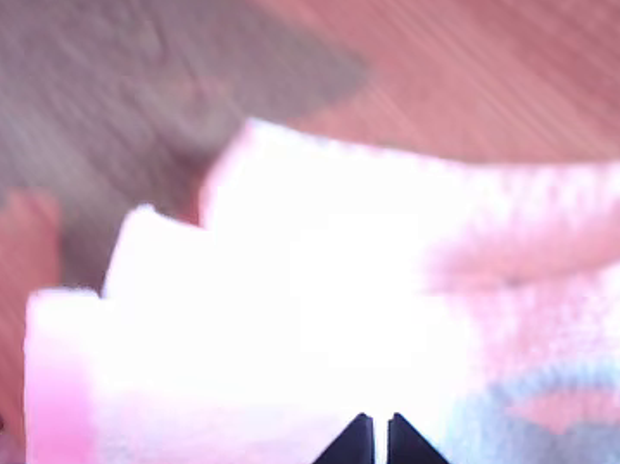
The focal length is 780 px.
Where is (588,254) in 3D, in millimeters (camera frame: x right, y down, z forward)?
(56, 4, 153)

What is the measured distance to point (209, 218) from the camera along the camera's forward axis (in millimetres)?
195

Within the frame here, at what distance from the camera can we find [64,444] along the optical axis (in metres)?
0.191

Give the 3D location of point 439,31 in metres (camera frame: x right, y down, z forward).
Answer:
(0.030, -0.046, 0.181)

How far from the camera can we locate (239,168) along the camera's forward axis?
195 millimetres

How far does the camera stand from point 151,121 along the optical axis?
22.0 cm

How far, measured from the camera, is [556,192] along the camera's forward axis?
0.526 ft

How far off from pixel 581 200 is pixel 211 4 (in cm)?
11.2

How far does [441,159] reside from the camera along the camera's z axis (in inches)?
6.96

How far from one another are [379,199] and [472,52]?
39mm

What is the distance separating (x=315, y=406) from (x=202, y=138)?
0.081 meters

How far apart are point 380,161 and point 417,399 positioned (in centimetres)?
5.6

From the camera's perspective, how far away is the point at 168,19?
0.220 m

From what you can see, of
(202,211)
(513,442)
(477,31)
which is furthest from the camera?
(202,211)

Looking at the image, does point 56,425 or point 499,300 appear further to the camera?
point 56,425

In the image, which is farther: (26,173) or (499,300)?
(26,173)

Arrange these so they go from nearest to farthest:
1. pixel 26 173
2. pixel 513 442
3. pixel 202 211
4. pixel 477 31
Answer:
pixel 513 442
pixel 477 31
pixel 202 211
pixel 26 173

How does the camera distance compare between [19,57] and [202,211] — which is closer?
[202,211]

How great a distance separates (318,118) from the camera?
0.194 m

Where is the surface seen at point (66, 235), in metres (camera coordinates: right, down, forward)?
(-0.070, 0.001, 0.232)

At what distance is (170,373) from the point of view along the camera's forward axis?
185 millimetres

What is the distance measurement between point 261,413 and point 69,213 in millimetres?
95
